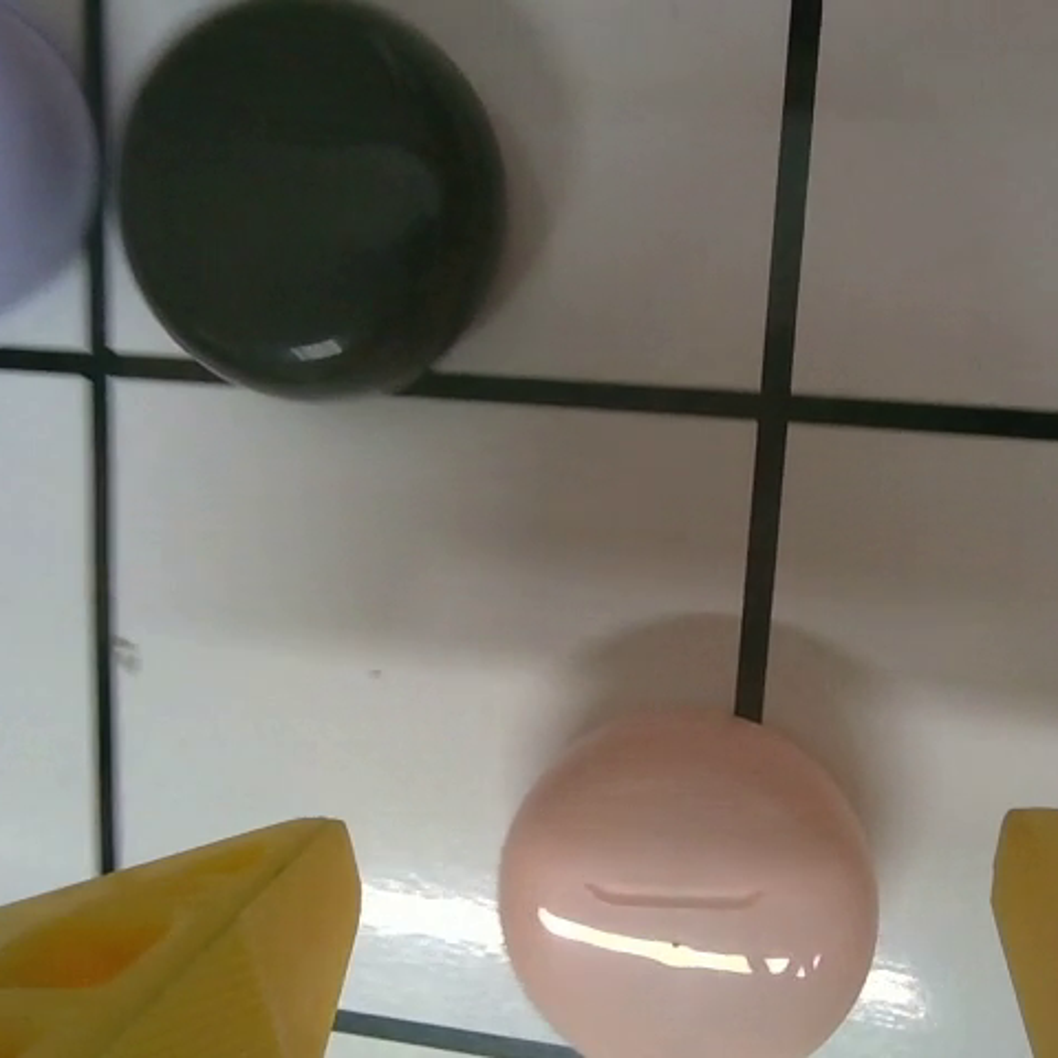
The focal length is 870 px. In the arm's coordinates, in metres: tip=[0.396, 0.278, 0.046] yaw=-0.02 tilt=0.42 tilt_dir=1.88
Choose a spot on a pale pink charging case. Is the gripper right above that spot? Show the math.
Pale pink charging case: at (691, 915)
Going straight down, the gripper lands at: (686, 818)
Offset right in the picture ≈ 0.001 m
Offset up in the picture ≈ -0.012 m
Picture right, in the arm's axes = (cos(yaw), sin(yaw)) = (cos(-0.02), sin(-0.02)) = (1.000, -0.020)
Picture up, in the arm's axes = (-sin(yaw), cos(yaw)) = (0.020, 1.000)
Move = offset right × picture right + offset up × picture up = 0.001 × (1.000, -0.020) + (-0.012) × (0.020, 1.000) = (0.001, -0.012) m
New position = tip + move = (0.396, 0.278) + (0.001, -0.012) = (0.397, 0.266) m
Distance to move = √(0.001² + (-0.012)²) = 0.012 m
Lined up (within 0.02 m)? 0.012 < 0.02, so yes
